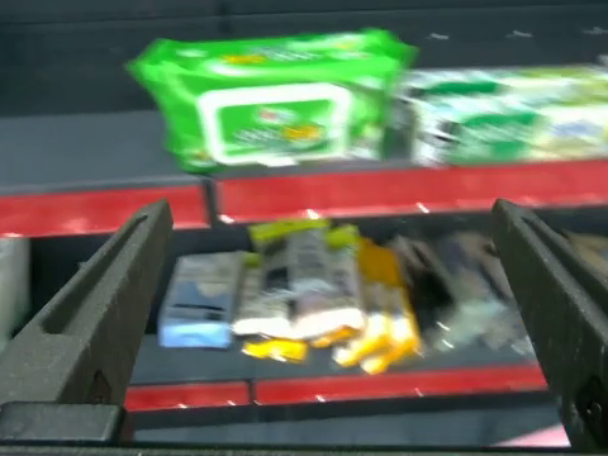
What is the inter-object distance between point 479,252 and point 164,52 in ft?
2.419

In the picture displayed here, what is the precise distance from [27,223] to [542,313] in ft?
1.442

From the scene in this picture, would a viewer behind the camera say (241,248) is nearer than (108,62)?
No

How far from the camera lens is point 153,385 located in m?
0.704

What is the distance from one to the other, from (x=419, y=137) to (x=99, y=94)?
39.7cm

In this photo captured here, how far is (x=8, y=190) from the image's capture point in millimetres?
386

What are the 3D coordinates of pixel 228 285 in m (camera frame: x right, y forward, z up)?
(-0.138, 0.761, -0.106)

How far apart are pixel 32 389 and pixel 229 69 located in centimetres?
30.6

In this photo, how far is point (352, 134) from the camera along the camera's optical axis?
0.381 m

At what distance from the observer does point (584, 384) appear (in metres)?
0.085

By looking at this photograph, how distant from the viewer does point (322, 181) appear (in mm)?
417

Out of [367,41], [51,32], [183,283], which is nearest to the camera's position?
[367,41]

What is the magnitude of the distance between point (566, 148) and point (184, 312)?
60.1 centimetres

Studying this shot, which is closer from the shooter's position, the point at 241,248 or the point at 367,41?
the point at 367,41

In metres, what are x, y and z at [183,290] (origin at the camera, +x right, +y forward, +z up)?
(-0.216, 0.742, -0.112)

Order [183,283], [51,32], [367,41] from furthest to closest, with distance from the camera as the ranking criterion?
[183,283] > [51,32] > [367,41]

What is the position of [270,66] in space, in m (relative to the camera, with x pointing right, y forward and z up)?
(-0.027, 0.335, 0.131)

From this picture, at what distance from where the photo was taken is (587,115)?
0.400m

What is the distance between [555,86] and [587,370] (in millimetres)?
416

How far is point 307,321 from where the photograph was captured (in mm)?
703

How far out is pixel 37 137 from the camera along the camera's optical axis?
17.67 inches

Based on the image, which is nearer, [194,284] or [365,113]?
[365,113]

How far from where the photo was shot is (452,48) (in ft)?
2.019
